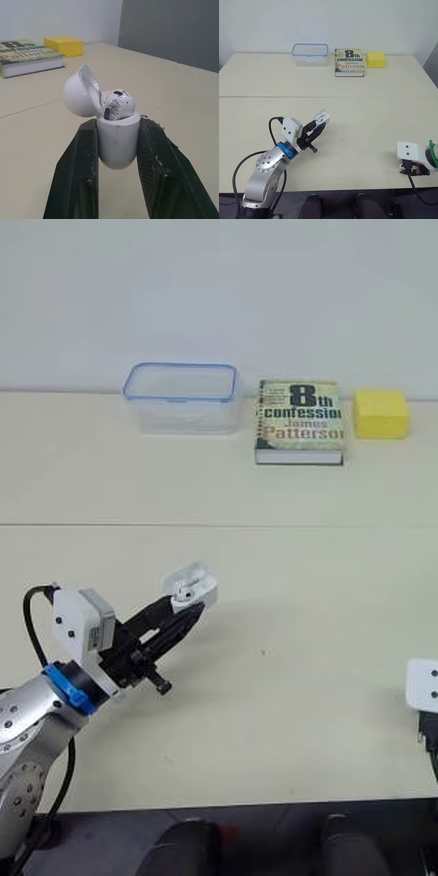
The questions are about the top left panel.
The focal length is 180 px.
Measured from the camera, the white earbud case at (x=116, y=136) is 7.6 cm away.
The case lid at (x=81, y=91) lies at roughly 7.0 cm from the camera.
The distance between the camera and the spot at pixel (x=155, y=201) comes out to 6.6 cm.
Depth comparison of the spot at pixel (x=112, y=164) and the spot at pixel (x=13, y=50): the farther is the spot at pixel (x=13, y=50).
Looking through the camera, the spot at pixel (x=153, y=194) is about 6.6 cm away.
